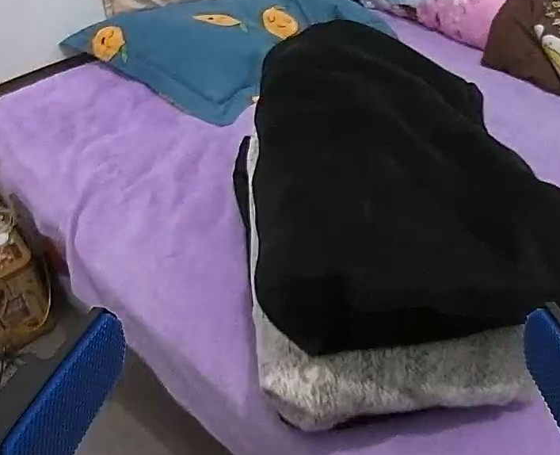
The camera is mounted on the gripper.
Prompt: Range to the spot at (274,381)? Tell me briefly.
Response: About 368 mm.

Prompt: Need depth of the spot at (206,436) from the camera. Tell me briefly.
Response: Somewhere near 841 mm.

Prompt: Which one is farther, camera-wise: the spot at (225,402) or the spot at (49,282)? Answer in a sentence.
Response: It's the spot at (49,282).

